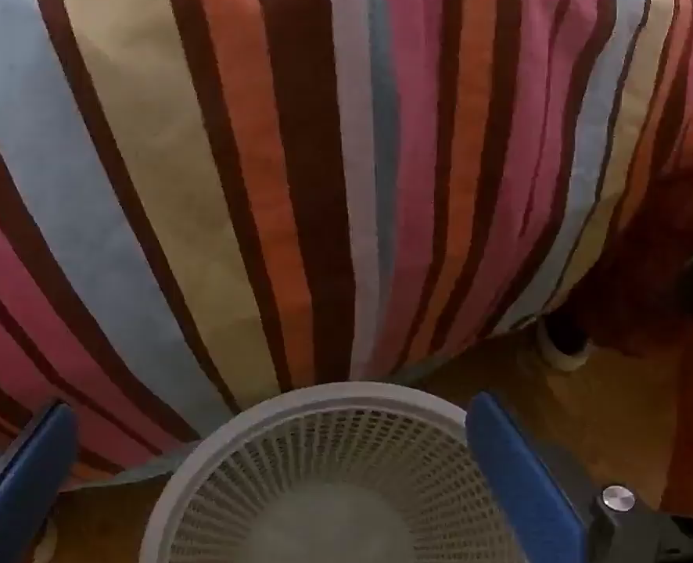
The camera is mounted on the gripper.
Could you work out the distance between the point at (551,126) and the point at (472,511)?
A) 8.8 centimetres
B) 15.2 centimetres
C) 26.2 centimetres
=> C)
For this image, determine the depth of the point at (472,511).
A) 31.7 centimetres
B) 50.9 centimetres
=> A)
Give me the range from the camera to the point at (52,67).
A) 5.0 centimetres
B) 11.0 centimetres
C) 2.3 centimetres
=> B)
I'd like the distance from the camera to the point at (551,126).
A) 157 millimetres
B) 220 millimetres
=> B)
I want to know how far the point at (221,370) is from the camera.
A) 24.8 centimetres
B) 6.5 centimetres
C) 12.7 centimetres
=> A)
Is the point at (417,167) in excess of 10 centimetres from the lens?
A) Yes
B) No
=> A)
